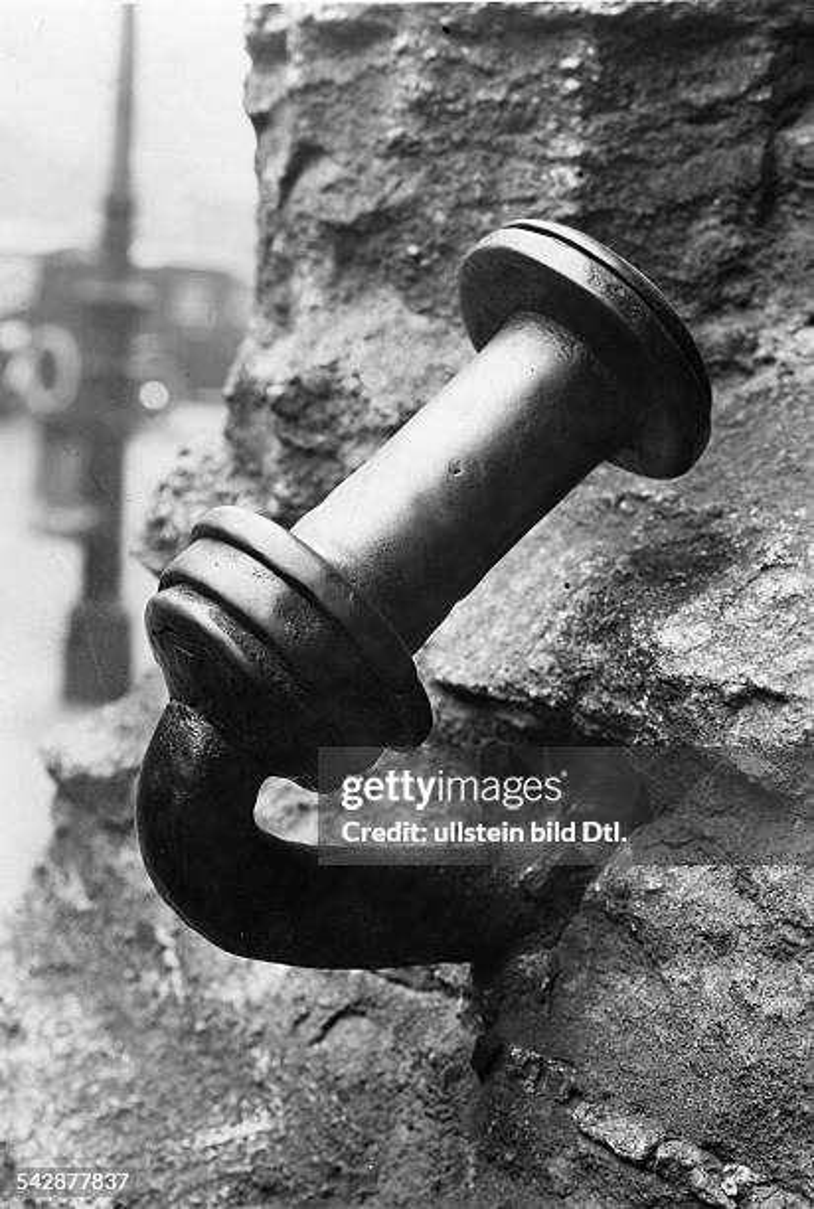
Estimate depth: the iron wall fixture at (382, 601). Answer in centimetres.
About 92.9 centimetres.
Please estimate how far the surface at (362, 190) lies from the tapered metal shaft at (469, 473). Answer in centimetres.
29.2 centimetres or so.
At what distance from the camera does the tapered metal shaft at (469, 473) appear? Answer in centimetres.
It's 95.4 centimetres away.
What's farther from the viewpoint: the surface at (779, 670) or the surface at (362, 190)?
The surface at (362, 190) is further.
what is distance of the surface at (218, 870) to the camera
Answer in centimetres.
Looks like 95.3 centimetres.
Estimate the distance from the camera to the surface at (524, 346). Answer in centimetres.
I'd say 98.2 centimetres.
